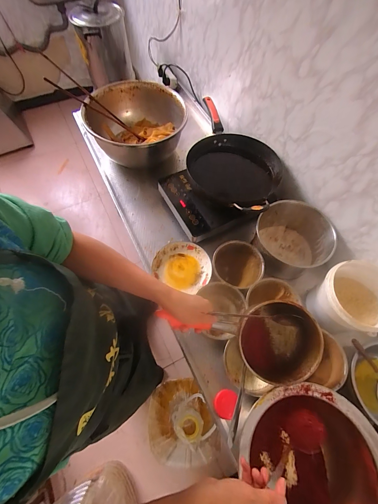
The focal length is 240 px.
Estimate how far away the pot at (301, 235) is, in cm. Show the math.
Edge pixels: (255, 241), (337, 241)
Physical size ~ 27.1 cm
Apparent size = 337 - 255 = 82 px
Depth = focal length * physical size / apparent size = 240 * 27.1 / 82 = 79.3 cm
